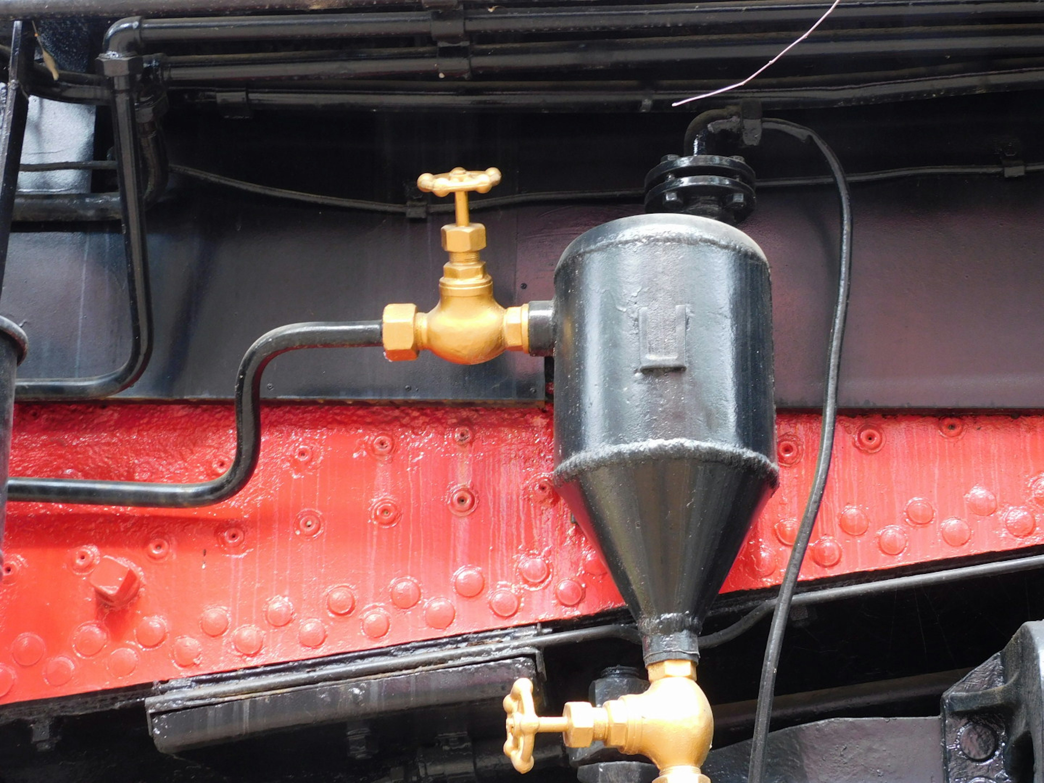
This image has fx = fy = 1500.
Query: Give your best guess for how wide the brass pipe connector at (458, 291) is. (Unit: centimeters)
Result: 12.0 cm
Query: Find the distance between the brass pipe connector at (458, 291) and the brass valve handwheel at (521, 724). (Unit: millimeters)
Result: 375 mm
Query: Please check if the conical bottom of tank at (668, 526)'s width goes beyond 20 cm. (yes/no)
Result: no
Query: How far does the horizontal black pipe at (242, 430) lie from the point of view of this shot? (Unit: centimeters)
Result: 133.5 cm
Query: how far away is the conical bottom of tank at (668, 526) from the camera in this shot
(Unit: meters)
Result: 1.185 m
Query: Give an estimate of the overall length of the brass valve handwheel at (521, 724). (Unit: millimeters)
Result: 70 mm
